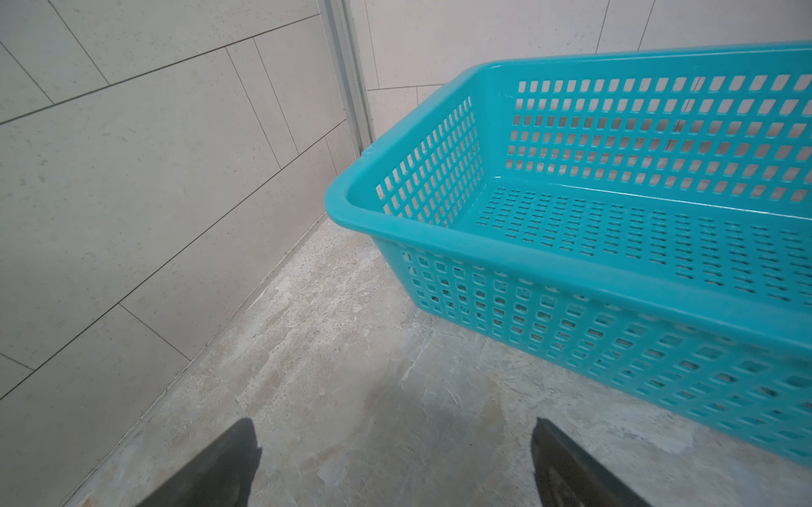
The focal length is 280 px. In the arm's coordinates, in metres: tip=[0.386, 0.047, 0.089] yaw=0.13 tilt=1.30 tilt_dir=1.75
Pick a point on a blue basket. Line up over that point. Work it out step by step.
Blue basket: at (582, 205)
Going straight down, the gripper lands at: (418, 486)
Offset right in the picture ≈ 0.170 m
Offset up in the picture ≈ 0.201 m
Picture right, in the arm's axes = (cos(yaw), sin(yaw)) = (cos(0.13), sin(0.13)) = (0.992, 0.130)
Picture up, in the arm's axes = (-sin(yaw), cos(yaw)) = (-0.130, 0.992)
Move = offset right × picture right + offset up × picture up = 0.170 × (0.992, 0.130) + 0.201 × (-0.130, 0.992) = (0.143, 0.221) m
Target = tip + move = (0.386, 0.047) + (0.143, 0.221) = (0.529, 0.268) m
Distance to move = √(0.143² + 0.221²) = 0.263 m
Lined up to begin with (within 0.02 m)? 0.263 ≥ 0.02, so no
